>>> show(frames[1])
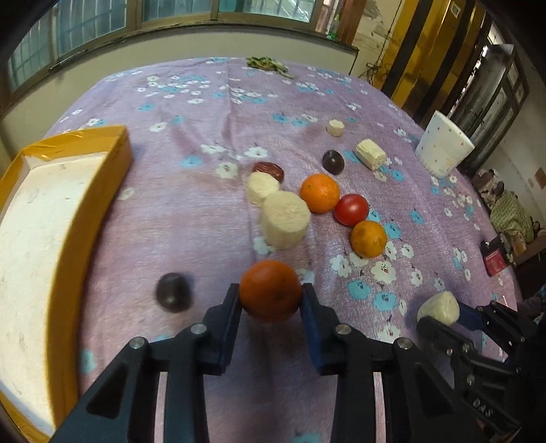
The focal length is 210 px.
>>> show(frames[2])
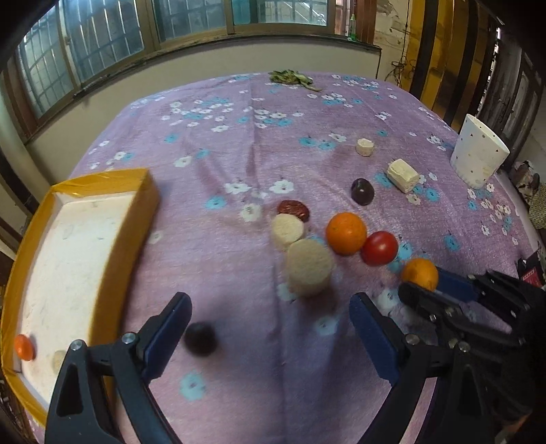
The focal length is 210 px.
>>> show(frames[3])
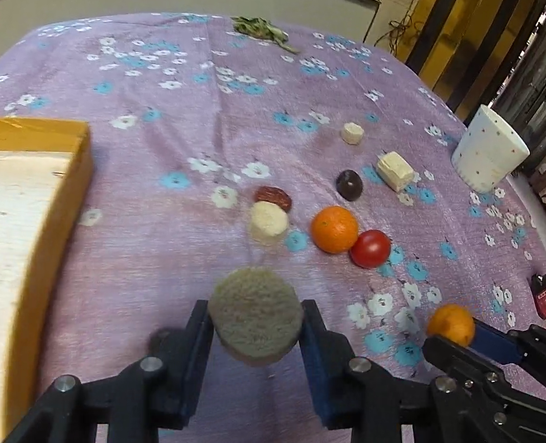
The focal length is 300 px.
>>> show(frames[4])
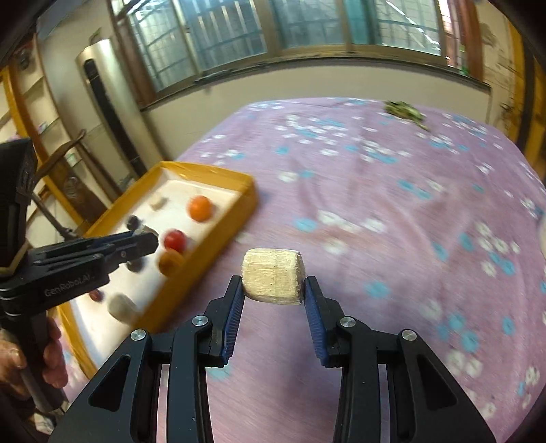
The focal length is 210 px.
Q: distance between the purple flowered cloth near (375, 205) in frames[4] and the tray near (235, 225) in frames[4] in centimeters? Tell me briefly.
Roughly 16.6 cm.
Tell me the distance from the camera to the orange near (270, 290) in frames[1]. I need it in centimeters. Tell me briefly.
I'd estimate 10.1 cm.
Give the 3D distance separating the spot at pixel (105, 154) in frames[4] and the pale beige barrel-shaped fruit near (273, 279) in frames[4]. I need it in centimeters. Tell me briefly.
Straight line: 207.4 cm.
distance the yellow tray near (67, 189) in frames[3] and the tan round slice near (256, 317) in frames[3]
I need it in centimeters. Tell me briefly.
Roughly 15.2 cm.
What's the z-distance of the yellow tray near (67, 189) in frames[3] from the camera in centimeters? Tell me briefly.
It's 15.9 cm away.
